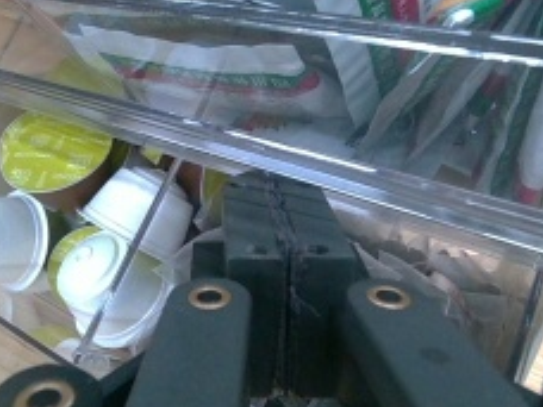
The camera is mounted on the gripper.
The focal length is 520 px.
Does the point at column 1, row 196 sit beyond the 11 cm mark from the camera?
yes
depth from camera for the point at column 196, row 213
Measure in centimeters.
The depth is 22.7 cm.
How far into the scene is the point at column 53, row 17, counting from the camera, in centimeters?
The point at column 53, row 17 sits about 12.4 cm away.
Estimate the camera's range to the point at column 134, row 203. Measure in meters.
About 0.215 m.
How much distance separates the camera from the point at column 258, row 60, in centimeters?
It's about 10.6 cm away.
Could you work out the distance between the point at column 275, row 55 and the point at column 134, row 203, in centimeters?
Approximately 12.9 cm.
